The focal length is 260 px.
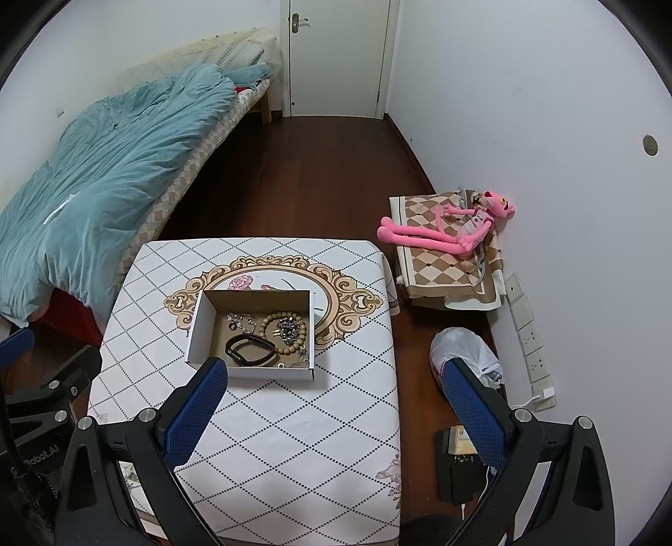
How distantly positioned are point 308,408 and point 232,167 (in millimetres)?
1623

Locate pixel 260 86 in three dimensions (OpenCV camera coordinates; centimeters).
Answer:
(-51.5, -139.5, 136.2)

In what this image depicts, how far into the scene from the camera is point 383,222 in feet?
2.906

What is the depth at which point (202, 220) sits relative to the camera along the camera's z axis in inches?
47.37

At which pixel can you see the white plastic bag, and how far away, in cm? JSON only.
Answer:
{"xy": [462, 349], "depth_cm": 73.9}

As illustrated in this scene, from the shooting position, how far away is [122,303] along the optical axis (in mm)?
423

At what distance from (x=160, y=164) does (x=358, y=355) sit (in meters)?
0.749

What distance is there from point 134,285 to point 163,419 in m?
0.550

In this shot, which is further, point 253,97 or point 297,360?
point 253,97

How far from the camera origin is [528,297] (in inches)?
24.97

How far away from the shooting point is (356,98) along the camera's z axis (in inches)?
75.20

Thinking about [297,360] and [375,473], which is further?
[297,360]

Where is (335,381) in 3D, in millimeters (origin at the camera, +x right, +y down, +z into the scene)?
(2, 147, 379)

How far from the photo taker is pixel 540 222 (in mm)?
559

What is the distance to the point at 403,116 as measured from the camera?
5.384ft

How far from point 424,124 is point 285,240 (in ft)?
4.431

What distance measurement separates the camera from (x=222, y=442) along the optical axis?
1.020 ft

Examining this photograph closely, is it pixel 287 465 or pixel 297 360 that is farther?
pixel 297 360
